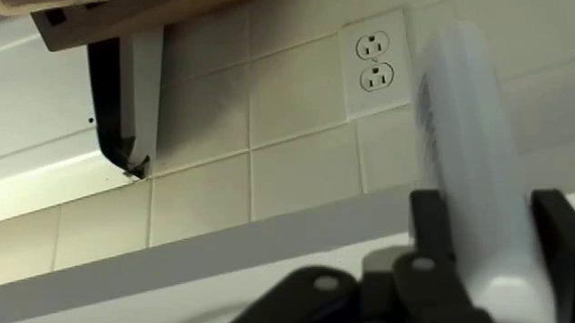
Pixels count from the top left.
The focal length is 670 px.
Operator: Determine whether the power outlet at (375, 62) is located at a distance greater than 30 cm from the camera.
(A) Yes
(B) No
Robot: (A) Yes
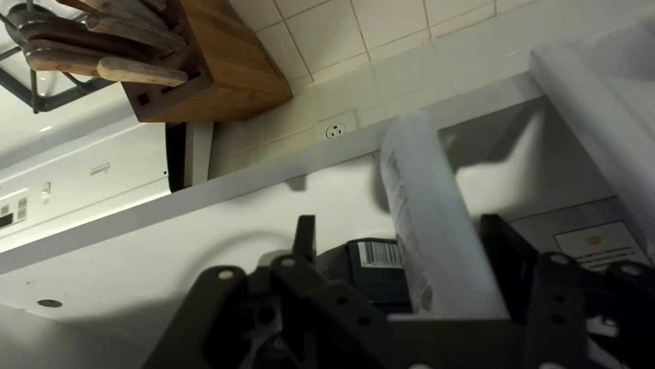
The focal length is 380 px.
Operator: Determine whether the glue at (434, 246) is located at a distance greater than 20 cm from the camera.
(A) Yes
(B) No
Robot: (B) No
